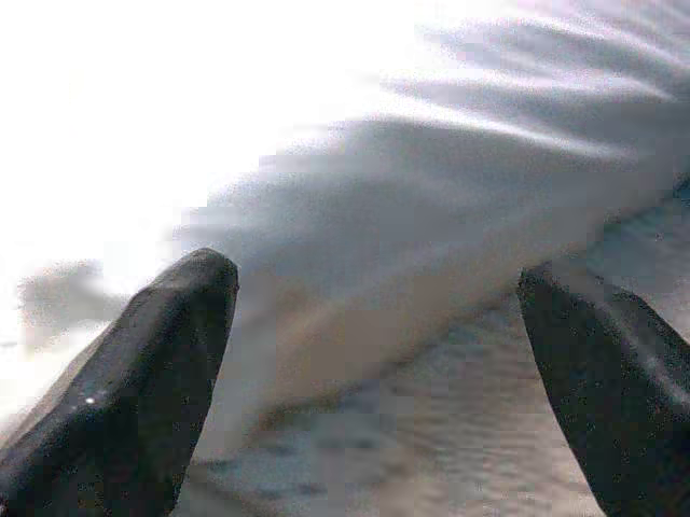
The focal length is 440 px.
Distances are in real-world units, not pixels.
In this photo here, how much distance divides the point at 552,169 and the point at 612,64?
0.252 feet

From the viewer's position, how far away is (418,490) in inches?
7.63

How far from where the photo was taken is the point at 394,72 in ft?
0.57

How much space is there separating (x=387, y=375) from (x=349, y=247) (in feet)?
0.34

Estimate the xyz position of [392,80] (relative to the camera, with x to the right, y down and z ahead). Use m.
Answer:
(0.018, -0.068, 0.173)

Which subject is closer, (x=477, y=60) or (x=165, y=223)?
(x=165, y=223)

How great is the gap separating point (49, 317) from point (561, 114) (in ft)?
0.74

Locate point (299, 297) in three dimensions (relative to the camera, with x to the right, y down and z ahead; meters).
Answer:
(-0.016, 0.015, 0.152)

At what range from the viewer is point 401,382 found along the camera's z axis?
23.0cm

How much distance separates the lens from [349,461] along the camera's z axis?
0.20 meters

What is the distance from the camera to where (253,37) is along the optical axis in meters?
0.17

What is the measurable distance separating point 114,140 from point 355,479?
16.8 centimetres

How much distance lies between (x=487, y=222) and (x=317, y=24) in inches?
4.43

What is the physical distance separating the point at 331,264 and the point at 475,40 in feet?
0.42

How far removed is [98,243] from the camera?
12.9cm

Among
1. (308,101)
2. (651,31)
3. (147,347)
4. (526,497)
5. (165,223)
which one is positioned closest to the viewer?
(147,347)

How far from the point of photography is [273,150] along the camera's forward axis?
14.1 centimetres

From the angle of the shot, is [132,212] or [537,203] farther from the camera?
[537,203]

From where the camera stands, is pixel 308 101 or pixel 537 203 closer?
pixel 308 101

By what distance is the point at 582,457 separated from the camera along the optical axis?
76mm

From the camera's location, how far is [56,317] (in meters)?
0.14

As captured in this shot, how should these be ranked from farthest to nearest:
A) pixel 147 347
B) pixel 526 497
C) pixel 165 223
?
pixel 526 497
pixel 165 223
pixel 147 347

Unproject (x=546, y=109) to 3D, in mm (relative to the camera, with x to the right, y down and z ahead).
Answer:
(94, -68, 205)
